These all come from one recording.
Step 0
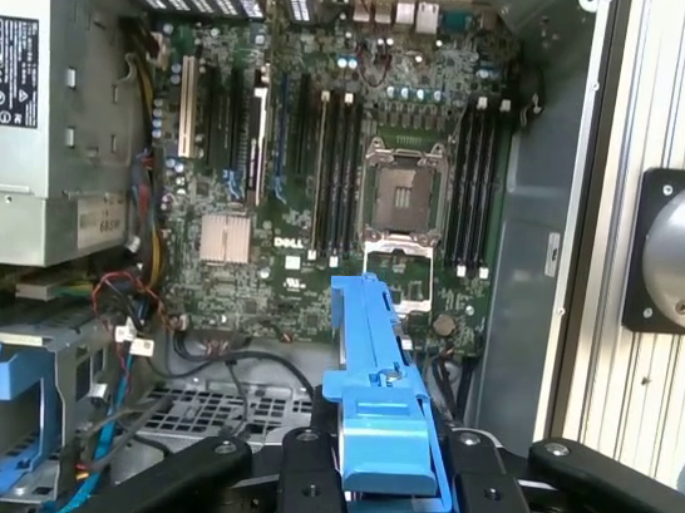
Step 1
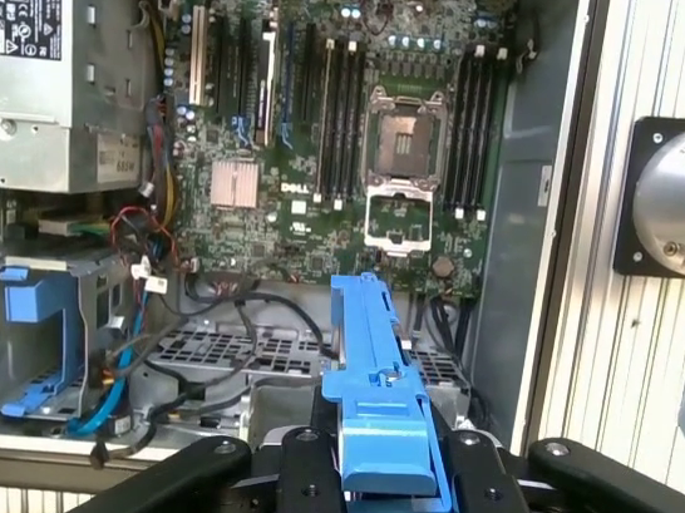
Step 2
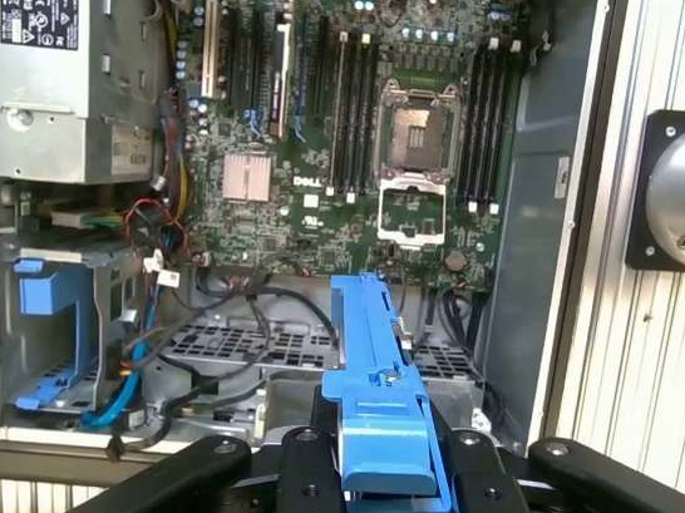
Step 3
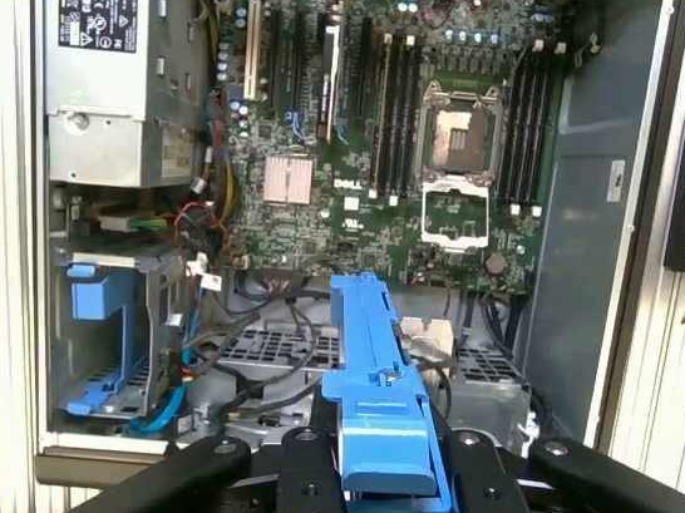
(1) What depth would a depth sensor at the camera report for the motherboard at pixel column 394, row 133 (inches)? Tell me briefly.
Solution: Around 18.7 inches.
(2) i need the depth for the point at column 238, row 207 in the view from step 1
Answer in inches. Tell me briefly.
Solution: About 19.2 inches.
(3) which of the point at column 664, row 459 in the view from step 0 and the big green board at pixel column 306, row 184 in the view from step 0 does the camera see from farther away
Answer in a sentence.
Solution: It would be the point at column 664, row 459 in the view from step 0.
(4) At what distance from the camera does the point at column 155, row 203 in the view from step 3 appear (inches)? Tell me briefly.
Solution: Looks like 17.8 inches.
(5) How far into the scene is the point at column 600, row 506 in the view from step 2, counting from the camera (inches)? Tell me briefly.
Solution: 3.9 inches or so.
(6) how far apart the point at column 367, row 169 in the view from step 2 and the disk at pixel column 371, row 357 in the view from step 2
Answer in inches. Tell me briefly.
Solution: 14.0 inches
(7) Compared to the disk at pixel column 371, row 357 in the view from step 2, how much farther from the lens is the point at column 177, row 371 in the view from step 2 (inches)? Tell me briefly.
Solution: About 11.2 inches further away.
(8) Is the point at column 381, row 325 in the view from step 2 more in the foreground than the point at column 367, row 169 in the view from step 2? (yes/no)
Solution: yes
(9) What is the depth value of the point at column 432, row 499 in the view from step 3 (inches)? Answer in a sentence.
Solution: I'd say 3.9 inches.
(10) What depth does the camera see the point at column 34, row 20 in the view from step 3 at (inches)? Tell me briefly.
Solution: 12.2 inches or so.
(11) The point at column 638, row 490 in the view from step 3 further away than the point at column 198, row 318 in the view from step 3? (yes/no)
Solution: no
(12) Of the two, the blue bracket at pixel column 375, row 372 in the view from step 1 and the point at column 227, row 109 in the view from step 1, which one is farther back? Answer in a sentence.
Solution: That would be the point at column 227, row 109 in the view from step 1.
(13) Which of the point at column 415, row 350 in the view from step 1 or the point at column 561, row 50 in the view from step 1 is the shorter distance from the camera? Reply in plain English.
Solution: the point at column 561, row 50 in the view from step 1
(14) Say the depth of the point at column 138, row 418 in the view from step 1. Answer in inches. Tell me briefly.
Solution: 16.2 inches.
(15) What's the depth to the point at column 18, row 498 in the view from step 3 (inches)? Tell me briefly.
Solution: 22.2 inches.
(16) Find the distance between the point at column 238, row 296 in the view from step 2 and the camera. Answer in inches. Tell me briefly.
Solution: Depth: 20.1 inches.
